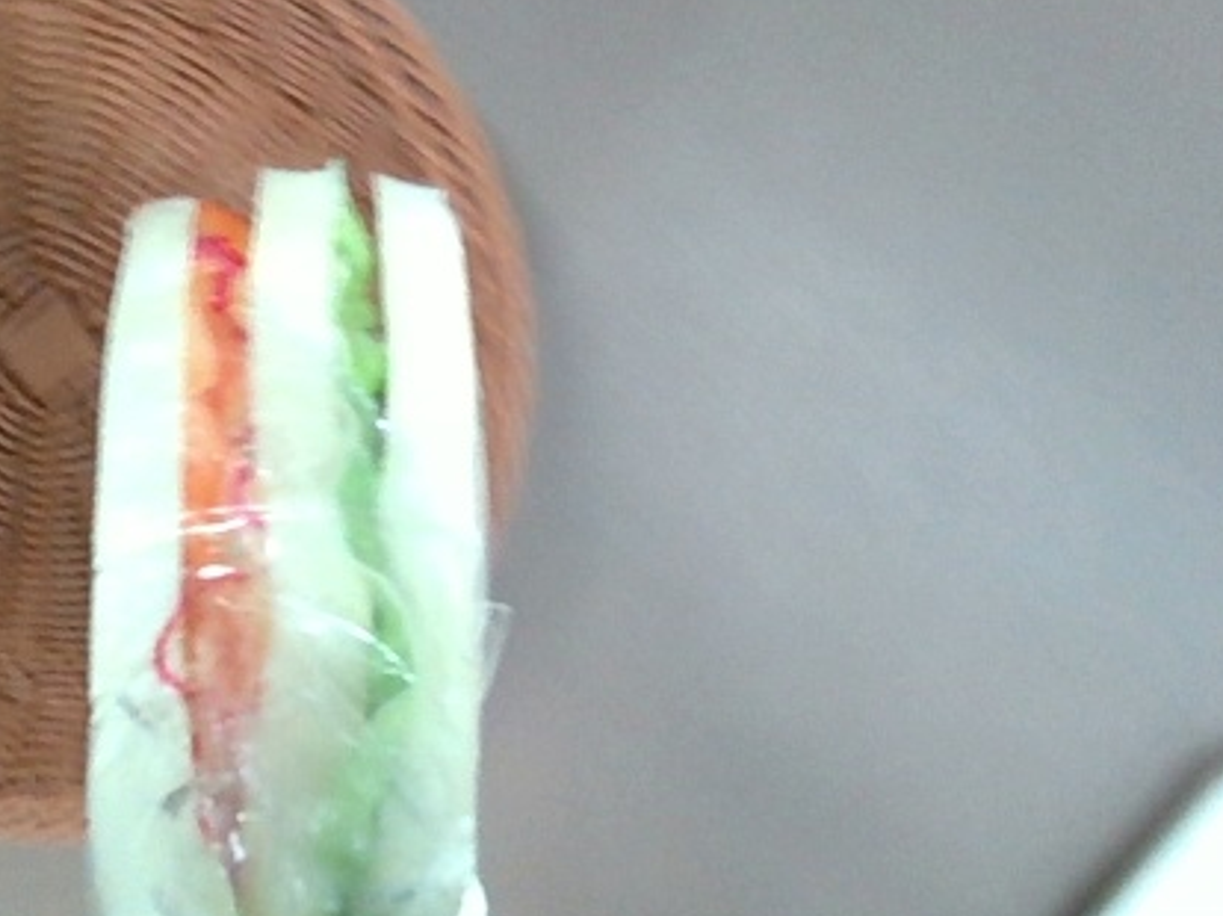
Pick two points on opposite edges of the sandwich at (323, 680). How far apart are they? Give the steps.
True size ≈ 3.7 cm
Opposite edges: (89, 675), (485, 684)
Size in the image = √((485 − 89)² + (684 − 675)²) = 396 px
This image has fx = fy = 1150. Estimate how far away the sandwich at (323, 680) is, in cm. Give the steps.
Distance from the camera = focal length × true size / size in the image = 1150 × 3.7 / 396 = 10.7 cm
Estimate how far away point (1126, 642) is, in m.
0.404
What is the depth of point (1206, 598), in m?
0.401
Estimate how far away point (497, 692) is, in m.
0.404
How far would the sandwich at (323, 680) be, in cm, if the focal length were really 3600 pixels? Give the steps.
Distance from the camera = focal length × true size / size in the image = 3600 × 3.7 / 396 = 33.6 cm
